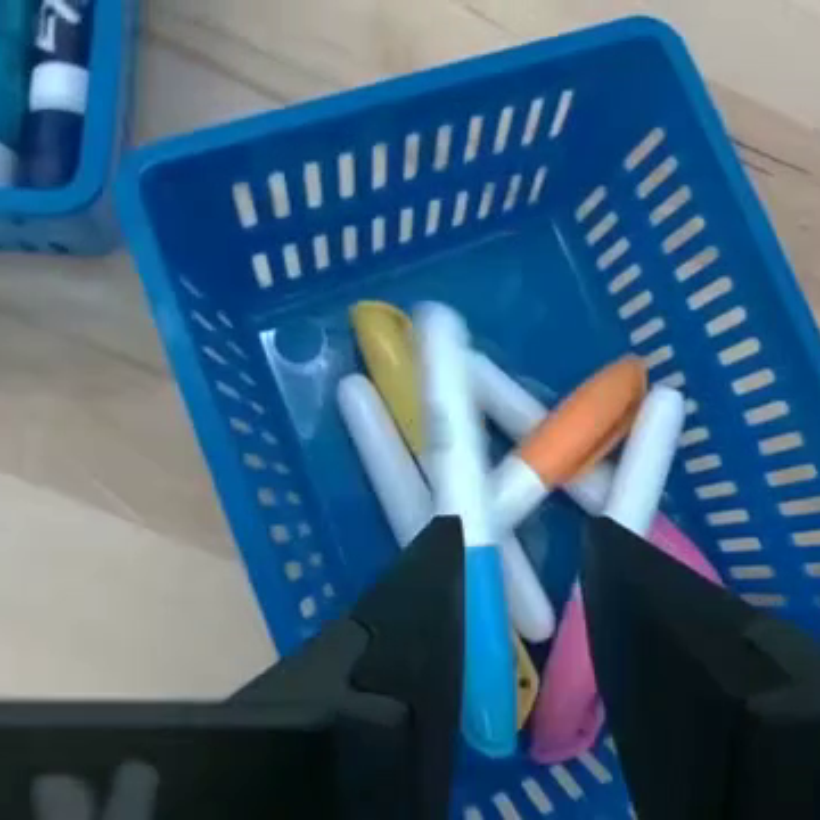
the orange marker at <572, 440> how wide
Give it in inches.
0.6 inches

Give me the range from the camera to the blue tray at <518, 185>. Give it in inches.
7.1 inches

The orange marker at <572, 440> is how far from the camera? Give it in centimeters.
16.3 centimeters

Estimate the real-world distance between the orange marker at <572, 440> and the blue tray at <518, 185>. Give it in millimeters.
65 millimeters

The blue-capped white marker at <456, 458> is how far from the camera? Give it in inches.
6.0 inches

